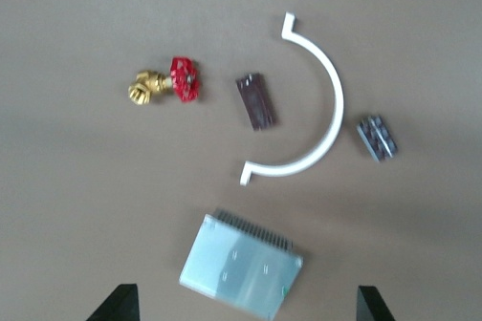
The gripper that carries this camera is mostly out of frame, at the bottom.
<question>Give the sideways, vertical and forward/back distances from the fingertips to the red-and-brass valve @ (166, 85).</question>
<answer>Left: 10.7 cm / up: 13.0 cm / forward: 26.5 cm</answer>
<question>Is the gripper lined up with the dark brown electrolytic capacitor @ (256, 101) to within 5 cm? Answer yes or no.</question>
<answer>No</answer>
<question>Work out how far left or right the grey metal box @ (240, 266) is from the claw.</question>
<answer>Left: 2.8 cm</answer>
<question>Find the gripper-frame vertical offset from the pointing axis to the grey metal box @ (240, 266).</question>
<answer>Down: 8.7 cm</answer>
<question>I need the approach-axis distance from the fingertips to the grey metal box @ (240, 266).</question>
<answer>28.5 cm</answer>
